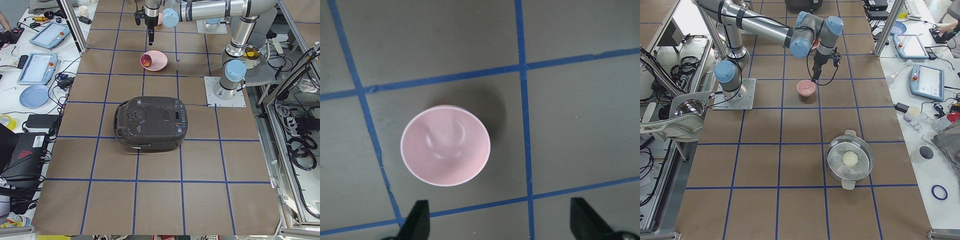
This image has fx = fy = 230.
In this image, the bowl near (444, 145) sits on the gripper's left.
